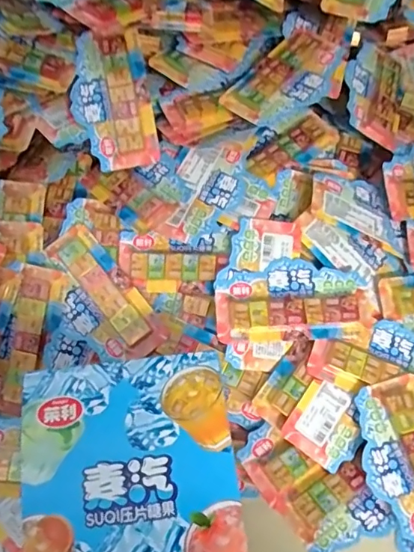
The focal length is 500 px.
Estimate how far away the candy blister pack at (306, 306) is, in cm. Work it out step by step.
Endpoints: (215, 310), (378, 307)
Actual size ≈ 15.6 cm
Size in the image = sqrt((378 - 215)^2 + (310 - 307)^2) = 163 px
Depth = focal length * actual size / size in the image = 500 * 15.6 / 163 = 47.9 cm
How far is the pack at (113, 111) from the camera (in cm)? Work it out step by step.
Endpoints: (91, 32), (114, 171)
Actual size ≈ 14.3 cm
Size in the image = sqrt((114 - 91)^2 + (171 - 32)^2) = 141 px
Depth = focal length * actual size / size in the image = 500 * 14.3 / 141 = 50.7 cm
